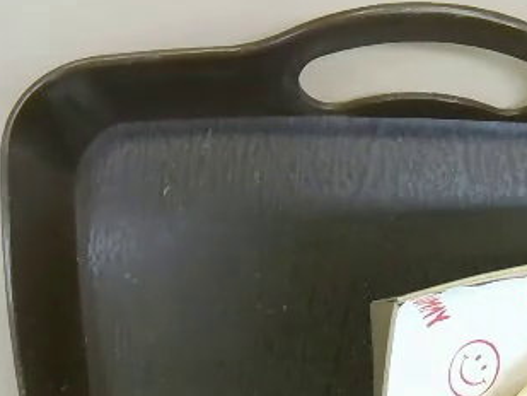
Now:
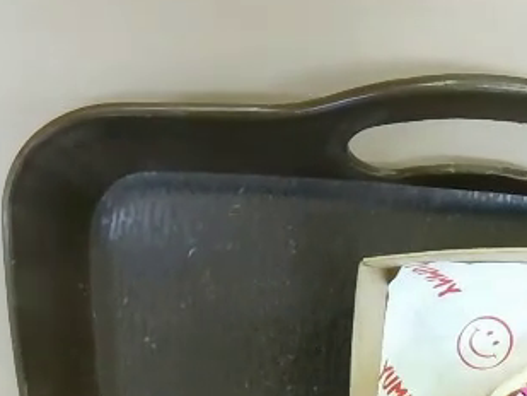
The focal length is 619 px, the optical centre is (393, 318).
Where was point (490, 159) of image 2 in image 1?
[422, 90]
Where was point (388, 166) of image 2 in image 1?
[334, 99]
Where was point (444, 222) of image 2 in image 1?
[386, 146]
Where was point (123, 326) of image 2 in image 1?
[102, 266]
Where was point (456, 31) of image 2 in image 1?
out of view
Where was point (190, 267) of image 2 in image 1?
[162, 203]
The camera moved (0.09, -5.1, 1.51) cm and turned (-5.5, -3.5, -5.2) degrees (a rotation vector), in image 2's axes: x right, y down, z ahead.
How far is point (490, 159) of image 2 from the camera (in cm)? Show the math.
Same point in image 1: (422, 90)
Lens distortion: too large to triangulate
Estimated depth ≈ 19.0 cm
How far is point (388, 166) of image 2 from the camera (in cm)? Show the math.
Same point in image 1: (334, 99)
Lens distortion: too large to triangulate
Estimated depth ≈ 18.8 cm
